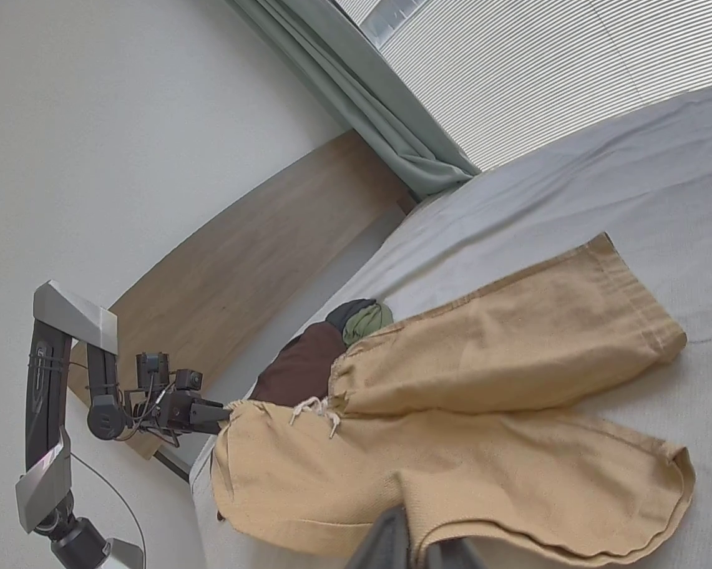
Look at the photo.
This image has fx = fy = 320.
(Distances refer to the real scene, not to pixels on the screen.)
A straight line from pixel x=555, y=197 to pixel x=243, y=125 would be 1191 millimeters long.
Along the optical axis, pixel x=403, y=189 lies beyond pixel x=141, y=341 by 612 millimeters.
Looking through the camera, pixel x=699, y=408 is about 125 millimeters away.
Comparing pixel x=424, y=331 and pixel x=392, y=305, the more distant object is pixel x=392, y=305.
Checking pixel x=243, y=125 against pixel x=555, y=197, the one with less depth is pixel x=555, y=197.
